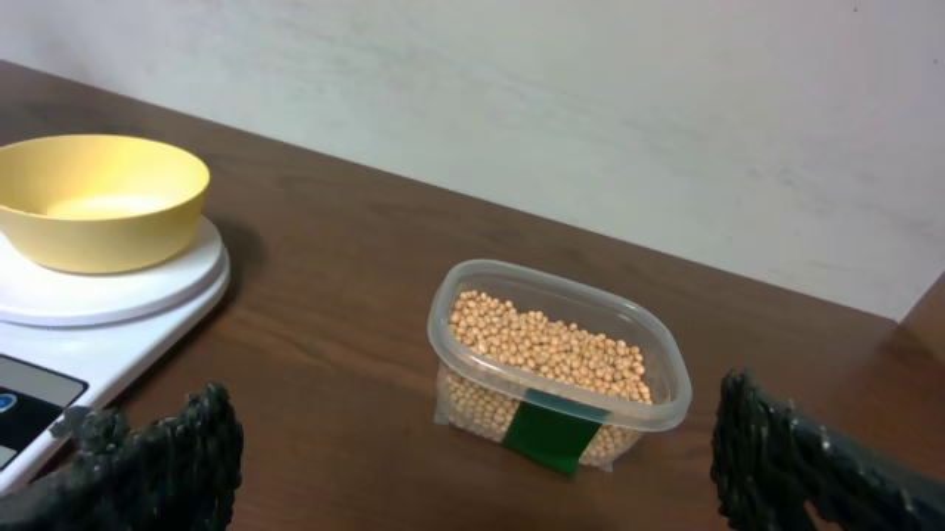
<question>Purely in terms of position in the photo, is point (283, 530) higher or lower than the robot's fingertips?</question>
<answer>lower</answer>
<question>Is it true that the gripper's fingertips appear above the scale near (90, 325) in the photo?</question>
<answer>no</answer>
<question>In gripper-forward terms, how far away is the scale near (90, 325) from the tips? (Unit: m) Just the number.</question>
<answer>0.15</answer>
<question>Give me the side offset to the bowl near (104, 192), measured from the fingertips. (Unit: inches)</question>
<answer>left: 10</answer>
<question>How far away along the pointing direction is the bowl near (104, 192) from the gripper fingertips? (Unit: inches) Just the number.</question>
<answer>10</answer>
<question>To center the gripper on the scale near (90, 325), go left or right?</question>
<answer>left</answer>
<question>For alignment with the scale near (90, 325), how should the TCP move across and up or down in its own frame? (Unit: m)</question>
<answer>left: 0.21, down: 0.07</answer>
